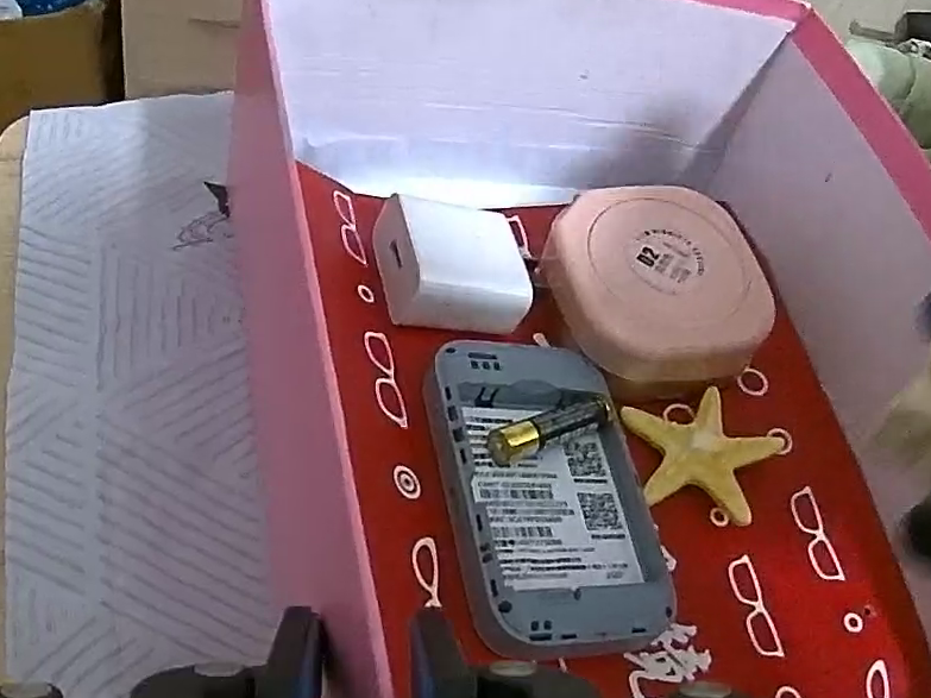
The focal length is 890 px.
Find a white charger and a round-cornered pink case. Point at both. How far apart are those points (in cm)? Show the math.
White charger: at (454, 262), depth ≈ 27.5 cm
Round-cornered pink case: at (659, 283), depth ≈ 28.1 cm
Gap in the image plane ≈ 6.9 cm
Depth gap = 28.1 − 27.5 = 0.6 cm
Distance = √(gap in the image plane² + depth gap²) = √(6.9² + 0.6²) = 6.9 cm
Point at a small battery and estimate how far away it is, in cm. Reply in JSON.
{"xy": [549, 428], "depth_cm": 25.9}
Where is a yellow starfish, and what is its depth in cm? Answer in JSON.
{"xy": [698, 450], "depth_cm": 26.8}
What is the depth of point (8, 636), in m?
0.23
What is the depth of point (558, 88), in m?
0.30
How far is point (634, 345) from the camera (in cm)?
27.0
